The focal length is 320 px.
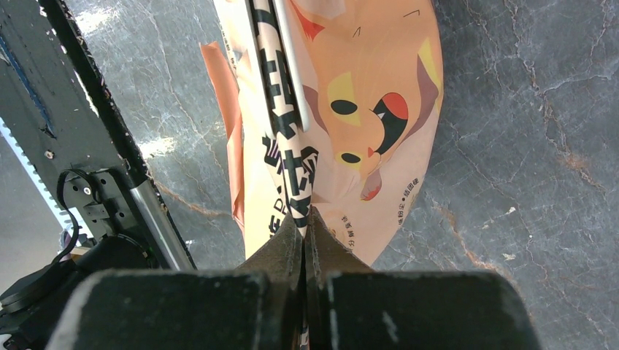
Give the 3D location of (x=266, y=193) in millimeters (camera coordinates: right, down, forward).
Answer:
(-21, 9, 161)

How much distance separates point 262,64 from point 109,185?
1.015 ft

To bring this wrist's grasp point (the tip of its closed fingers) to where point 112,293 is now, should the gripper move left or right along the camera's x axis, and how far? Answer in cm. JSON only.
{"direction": "left", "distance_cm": 1.9}

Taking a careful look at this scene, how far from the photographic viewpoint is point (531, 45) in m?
0.214

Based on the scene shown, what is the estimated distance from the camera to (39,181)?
35.1 centimetres

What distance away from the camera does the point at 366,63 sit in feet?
0.484

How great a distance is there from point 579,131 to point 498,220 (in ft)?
0.291

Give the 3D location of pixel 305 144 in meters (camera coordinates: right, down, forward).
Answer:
(-0.001, -0.011, 0.117)

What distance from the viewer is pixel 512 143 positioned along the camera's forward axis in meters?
0.242

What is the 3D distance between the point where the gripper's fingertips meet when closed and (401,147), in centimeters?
6.3

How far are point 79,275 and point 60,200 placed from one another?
0.412 ft

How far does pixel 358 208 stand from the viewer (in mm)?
165

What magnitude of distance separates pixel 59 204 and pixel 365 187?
0.371 meters

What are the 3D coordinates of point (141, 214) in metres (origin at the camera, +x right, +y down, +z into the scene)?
(-0.183, 0.043, 0.342)

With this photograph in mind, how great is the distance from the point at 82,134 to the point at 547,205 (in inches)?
17.10

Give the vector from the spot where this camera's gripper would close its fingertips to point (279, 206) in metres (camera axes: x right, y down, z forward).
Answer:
(-0.012, -0.002, 0.006)

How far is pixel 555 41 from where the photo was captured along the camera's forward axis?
21.1cm

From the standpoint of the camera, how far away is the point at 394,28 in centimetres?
14.8

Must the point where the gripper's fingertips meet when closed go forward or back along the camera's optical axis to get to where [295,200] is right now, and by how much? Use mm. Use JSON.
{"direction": "back", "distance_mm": 47}

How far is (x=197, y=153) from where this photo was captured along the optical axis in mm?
301

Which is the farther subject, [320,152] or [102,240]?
[102,240]

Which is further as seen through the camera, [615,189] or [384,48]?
[615,189]

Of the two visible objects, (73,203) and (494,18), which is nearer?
(494,18)

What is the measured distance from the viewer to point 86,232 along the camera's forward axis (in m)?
0.373

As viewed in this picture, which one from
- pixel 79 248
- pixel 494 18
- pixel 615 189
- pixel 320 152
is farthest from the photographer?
pixel 79 248

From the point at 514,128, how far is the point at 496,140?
15 mm

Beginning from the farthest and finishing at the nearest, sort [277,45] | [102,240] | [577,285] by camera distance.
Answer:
[102,240] > [577,285] > [277,45]
